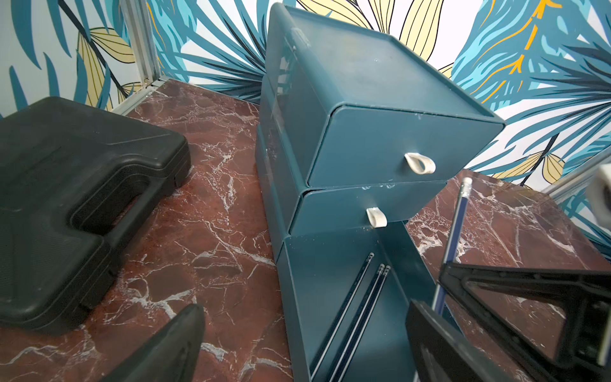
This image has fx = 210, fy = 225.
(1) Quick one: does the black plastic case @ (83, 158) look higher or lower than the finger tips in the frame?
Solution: Higher
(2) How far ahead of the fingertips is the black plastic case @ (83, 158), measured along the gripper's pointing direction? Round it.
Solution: Roughly 0.17m
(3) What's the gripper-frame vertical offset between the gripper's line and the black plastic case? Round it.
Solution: 0.01m up
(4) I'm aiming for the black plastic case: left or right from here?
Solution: Left
